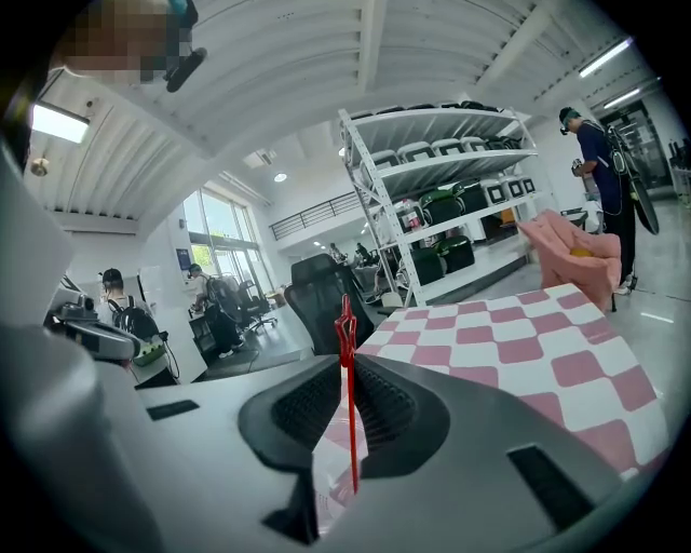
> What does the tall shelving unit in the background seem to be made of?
White painted metal
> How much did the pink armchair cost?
Can't tell from the photo
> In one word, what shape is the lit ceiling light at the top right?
Rectangular
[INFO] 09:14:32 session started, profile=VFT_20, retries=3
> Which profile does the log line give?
VFT_20
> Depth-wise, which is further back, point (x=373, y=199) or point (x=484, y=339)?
My answer is point (x=373, y=199).
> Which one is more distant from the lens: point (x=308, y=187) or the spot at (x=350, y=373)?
That's point (x=308, y=187).
